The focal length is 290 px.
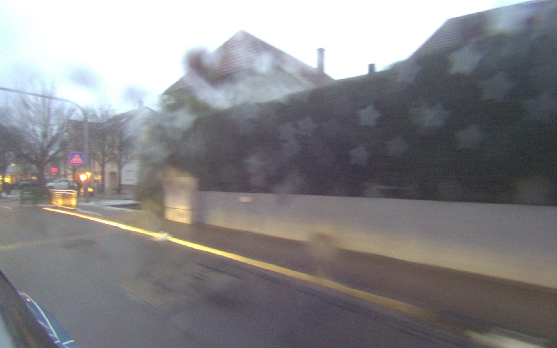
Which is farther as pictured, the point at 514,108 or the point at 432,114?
the point at 432,114

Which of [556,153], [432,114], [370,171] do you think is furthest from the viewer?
[370,171]

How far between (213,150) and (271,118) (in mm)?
2330

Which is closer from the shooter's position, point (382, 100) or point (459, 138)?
point (459, 138)

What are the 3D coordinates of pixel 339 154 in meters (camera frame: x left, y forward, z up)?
(-1.20, 5.34, 0.34)

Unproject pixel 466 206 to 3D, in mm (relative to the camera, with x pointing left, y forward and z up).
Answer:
(-2664, 4006, -455)

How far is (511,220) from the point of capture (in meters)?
3.68

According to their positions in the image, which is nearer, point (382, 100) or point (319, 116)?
point (382, 100)

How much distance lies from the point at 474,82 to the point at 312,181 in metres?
3.10

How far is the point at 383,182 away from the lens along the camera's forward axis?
4.91 m

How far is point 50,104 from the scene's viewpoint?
909 inches

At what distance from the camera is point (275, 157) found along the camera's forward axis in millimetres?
6528

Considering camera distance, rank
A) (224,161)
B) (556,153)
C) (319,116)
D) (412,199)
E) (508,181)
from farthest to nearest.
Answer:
1. (224,161)
2. (319,116)
3. (412,199)
4. (508,181)
5. (556,153)

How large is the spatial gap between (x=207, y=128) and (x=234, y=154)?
134cm

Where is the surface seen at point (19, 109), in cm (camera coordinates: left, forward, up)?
(1803, 2048, 438)

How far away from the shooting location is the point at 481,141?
382 cm

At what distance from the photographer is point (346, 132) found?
517 cm

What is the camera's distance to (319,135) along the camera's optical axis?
5.63m

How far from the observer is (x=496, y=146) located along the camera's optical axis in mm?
3728

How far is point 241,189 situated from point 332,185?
2788 millimetres

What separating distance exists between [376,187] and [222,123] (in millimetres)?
4371

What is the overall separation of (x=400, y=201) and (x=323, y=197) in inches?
58.7

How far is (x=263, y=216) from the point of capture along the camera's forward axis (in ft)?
22.6
